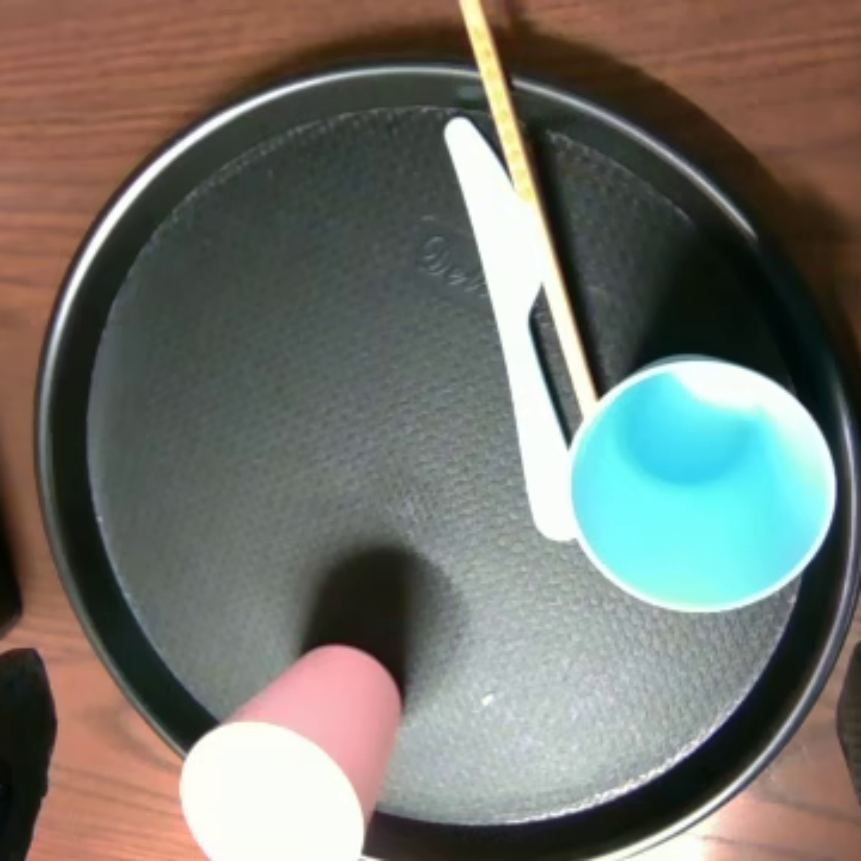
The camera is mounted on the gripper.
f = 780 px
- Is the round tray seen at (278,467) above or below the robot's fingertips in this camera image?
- above
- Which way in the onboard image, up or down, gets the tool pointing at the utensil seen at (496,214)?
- up
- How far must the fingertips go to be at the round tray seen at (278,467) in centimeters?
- 27.4 centimetres
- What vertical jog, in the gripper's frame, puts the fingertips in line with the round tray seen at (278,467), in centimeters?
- down by 9.4 centimetres
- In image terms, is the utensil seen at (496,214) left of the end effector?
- nope
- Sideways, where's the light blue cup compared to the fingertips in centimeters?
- right by 9.8 centimetres
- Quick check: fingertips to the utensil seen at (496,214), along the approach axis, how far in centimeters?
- 23.5 centimetres
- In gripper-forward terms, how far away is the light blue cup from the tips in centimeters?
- 19.4 centimetres
